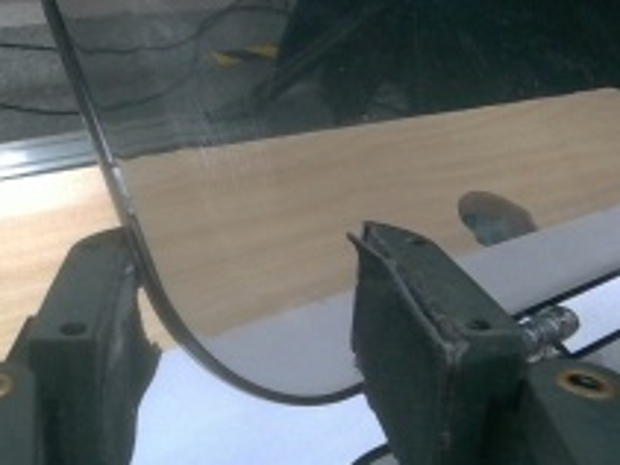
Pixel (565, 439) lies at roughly 6 cm from the camera.
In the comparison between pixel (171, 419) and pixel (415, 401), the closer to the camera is pixel (415, 401).
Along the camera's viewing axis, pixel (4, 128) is 112 cm out.
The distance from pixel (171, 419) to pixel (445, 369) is 13 cm.
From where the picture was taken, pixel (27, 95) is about 120 cm away.
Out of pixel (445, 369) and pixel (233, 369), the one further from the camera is pixel (233, 369).
